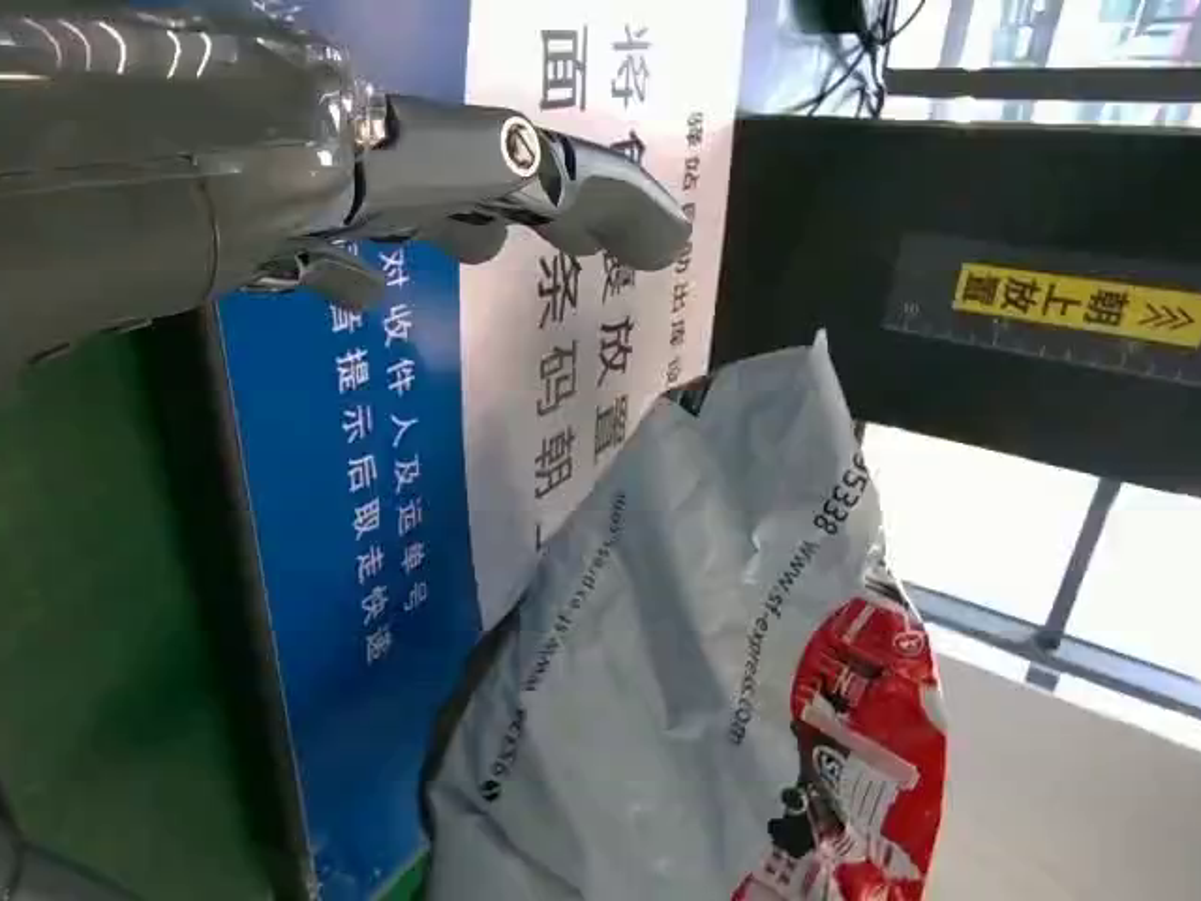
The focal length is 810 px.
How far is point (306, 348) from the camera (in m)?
0.20
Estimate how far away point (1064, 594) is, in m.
2.03
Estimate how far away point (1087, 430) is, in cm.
30.7
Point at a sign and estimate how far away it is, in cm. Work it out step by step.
Position in the image: (1134, 318)
Edges: (1075, 363), (1090, 253)
Span in the image = √((1090 - 1075)² + (363 - 253)²) = 111 px
Real span ≈ 4.0 cm
Depth = focal length × real span / span in the image = 810 × 4.0 / 111 = 29.2 cm
